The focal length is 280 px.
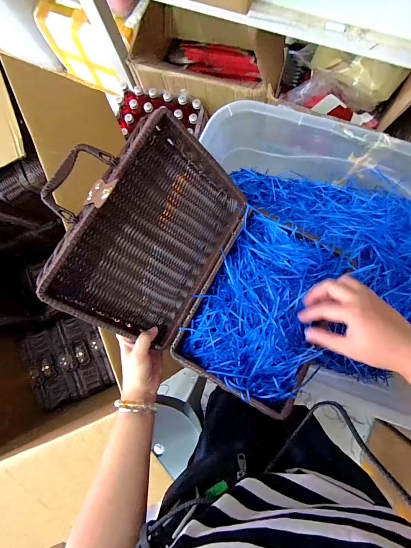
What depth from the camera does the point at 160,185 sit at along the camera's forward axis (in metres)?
0.48

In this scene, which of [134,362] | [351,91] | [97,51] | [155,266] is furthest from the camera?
[97,51]

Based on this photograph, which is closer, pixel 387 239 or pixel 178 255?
pixel 178 255

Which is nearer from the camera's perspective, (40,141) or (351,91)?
(40,141)

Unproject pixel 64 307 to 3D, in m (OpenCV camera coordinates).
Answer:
(-0.199, 0.047, 0.392)

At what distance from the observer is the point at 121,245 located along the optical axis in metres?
0.47

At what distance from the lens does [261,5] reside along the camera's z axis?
2.117 ft

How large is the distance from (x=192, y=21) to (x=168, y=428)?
1.61 meters

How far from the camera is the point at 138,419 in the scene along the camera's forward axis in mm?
429

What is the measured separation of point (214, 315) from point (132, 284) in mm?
155

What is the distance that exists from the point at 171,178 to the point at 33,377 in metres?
1.04

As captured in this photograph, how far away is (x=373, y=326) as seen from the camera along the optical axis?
31.4cm

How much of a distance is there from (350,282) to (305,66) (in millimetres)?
877

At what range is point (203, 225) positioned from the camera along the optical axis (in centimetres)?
53.4

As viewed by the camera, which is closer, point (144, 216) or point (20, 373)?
point (144, 216)

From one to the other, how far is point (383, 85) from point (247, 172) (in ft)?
1.68

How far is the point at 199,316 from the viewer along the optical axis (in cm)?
50.1

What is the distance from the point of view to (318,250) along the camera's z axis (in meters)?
0.50

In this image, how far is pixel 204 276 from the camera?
1.653 ft

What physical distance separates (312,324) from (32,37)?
198.7 centimetres

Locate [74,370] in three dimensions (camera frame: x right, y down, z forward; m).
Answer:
(-0.538, 0.394, 1.138)

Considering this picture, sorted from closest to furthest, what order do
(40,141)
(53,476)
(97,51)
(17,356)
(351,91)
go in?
(53,476) → (40,141) → (351,91) → (17,356) → (97,51)

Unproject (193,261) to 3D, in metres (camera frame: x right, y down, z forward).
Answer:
(-0.024, -0.023, 0.539)
